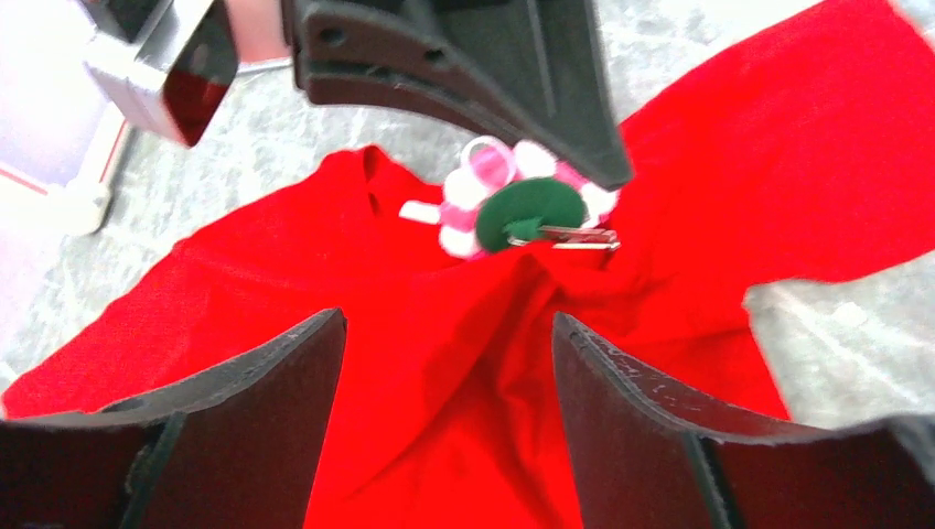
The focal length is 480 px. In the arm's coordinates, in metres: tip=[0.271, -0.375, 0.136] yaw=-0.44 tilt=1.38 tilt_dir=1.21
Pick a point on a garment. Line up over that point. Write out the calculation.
Garment: pixel (781, 190)
Spot straight below the gripper: (539, 397)
Gap right in the picture ≈ 0.132 m
Gap up in the picture ≈ 0.095 m
Picture right, in the arm's axes = (cos(yaw), sin(yaw)) = (cos(-0.44), sin(-0.44)) = (0.905, -0.426)
Picture up, in the arm's axes = (-sin(yaw), cos(yaw)) = (0.426, 0.905)
Move = gap right × picture right + gap up × picture up = 0.132 × (0.905, -0.426) + 0.095 × (0.426, 0.905) = (0.160, 0.030) m
Target = tip + move = (0.271, -0.375) + (0.160, 0.030) = (0.431, -0.345) m
Length of the move = √(0.160² + 0.030²) = 0.163 m
Lined up before the move (within 0.02 m)? 0.163 ≥ 0.02, so no
